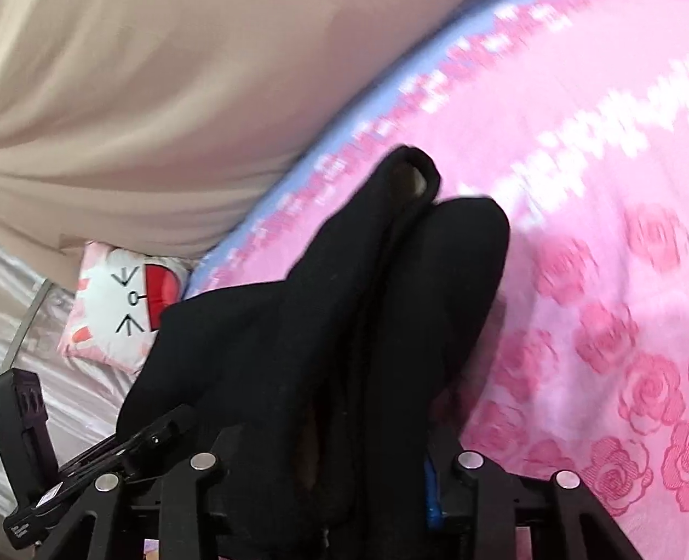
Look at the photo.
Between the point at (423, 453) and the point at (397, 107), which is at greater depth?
the point at (397, 107)

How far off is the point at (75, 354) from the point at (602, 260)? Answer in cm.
104.8 centimeters

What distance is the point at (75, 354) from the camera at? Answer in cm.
69.0 centimeters

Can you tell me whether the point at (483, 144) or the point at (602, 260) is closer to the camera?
the point at (602, 260)

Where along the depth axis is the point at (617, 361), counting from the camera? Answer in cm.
9.9 centimeters

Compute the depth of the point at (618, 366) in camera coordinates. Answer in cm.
9.8 centimeters

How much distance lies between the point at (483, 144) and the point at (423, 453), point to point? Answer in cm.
23.4 centimeters

